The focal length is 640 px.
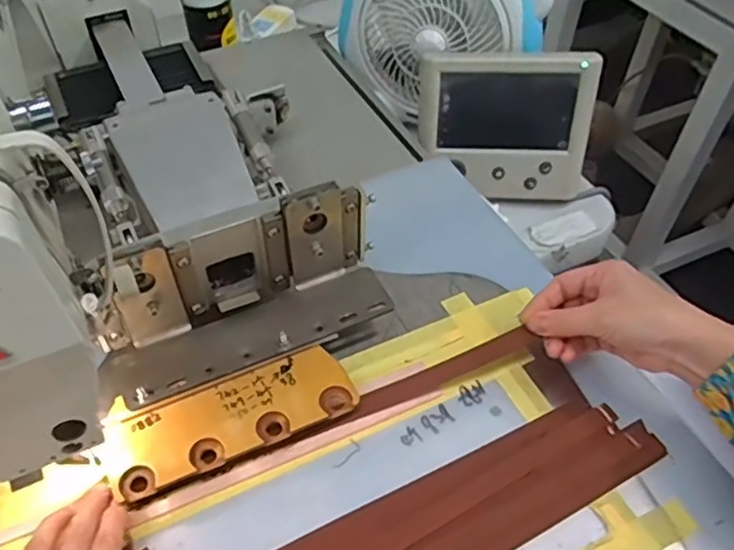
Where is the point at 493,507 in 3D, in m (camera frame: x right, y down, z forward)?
(0.088, 0.163, 0.439)

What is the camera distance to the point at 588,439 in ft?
1.53

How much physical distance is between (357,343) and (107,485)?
0.23m

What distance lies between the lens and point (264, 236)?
0.48m

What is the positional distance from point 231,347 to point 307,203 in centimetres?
12.3

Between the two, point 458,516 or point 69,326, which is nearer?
point 69,326

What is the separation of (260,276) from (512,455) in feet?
0.78

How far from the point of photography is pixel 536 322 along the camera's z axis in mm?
495

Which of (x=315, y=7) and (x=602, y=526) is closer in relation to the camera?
(x=602, y=526)

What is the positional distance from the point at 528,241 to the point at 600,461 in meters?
0.39

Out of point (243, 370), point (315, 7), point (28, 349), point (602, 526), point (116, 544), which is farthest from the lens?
point (315, 7)

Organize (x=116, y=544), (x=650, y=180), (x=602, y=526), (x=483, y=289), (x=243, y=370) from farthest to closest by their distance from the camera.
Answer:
(x=650, y=180), (x=483, y=289), (x=243, y=370), (x=602, y=526), (x=116, y=544)

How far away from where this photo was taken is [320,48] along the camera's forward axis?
2.848ft

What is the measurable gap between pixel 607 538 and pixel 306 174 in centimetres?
53.7

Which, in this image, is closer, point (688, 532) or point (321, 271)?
point (688, 532)

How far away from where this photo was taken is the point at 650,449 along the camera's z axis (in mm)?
467

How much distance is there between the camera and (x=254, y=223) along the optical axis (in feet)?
1.57

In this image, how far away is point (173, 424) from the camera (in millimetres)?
450

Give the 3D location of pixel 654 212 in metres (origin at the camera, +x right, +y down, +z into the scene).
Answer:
(0.682, -0.141, 1.590)

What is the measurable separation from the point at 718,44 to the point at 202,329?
3.765ft

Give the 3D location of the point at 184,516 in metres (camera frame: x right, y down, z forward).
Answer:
(-0.127, 0.169, 0.430)

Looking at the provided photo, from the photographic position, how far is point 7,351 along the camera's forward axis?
0.944ft

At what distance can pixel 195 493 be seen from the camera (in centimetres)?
44.1
